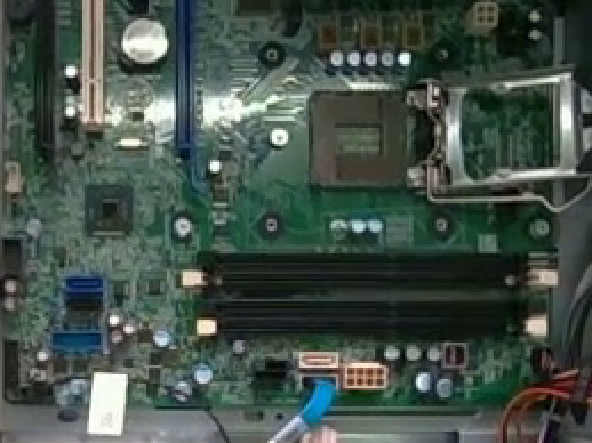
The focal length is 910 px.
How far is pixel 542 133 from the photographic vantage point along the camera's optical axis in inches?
16.86

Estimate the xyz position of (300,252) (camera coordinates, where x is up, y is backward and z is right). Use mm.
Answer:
(-14, -407, 1)

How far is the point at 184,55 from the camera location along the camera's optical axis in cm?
40.6

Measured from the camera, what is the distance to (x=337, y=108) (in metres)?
0.416

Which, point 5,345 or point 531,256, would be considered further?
point 531,256

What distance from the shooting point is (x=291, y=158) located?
41.2 cm

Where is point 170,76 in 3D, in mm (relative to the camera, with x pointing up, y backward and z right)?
(63, -410, -56)

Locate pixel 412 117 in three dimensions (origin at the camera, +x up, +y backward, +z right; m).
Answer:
(0.044, -0.422, 0.050)

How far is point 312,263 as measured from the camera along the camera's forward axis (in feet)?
1.316

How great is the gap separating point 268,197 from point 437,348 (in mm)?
100

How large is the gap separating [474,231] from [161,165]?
141 millimetres

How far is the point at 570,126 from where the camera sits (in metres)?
0.402

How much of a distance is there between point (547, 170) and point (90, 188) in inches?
7.63

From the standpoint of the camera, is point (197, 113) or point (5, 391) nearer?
point (5, 391)

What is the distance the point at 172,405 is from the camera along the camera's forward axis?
392mm

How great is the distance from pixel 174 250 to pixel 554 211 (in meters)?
0.161

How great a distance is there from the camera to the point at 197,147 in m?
0.406

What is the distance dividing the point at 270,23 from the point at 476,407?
19.5 cm

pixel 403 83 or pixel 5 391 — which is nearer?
pixel 5 391

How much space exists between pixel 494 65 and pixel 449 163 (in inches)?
1.97

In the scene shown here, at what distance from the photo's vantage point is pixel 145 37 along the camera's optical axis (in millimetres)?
404
